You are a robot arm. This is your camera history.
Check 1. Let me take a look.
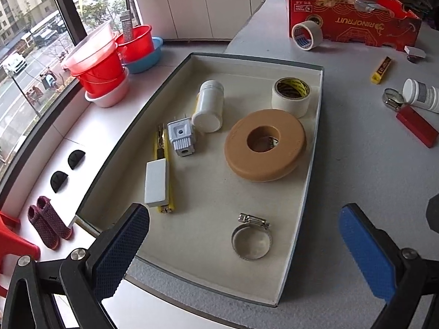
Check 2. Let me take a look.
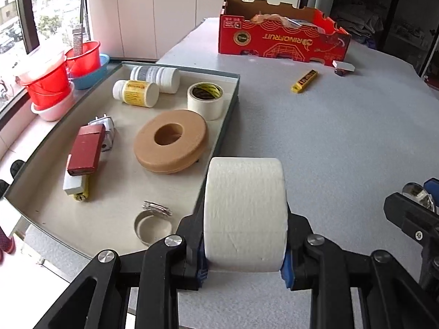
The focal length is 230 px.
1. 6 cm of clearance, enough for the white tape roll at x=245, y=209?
Yes
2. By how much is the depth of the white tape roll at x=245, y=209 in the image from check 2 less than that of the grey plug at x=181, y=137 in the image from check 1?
16.7 cm
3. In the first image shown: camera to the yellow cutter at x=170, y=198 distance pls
20.7 cm
